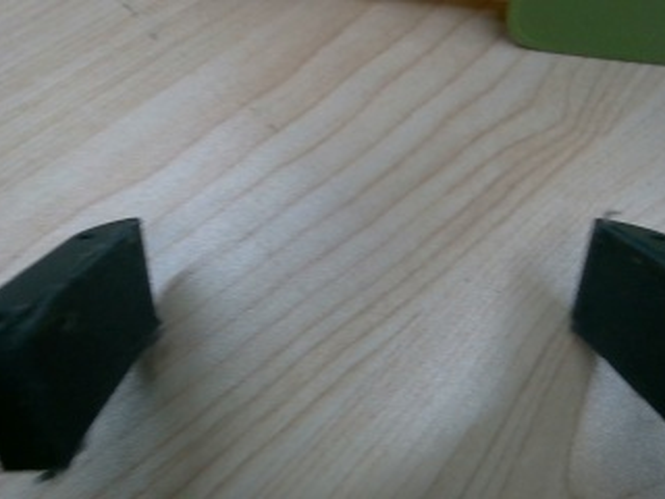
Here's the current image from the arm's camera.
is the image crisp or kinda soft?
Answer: It's fairly soft and a bit grainy, with little sharp detail.
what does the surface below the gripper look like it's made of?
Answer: It looks like pale wood or a wood-grain laminate.
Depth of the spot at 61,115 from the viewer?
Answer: 116 mm
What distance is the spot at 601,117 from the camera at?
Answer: 117 mm
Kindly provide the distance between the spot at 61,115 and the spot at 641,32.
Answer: 152 mm
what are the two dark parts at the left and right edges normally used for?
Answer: They look like gripper fingers, used to grasp and hold objects.
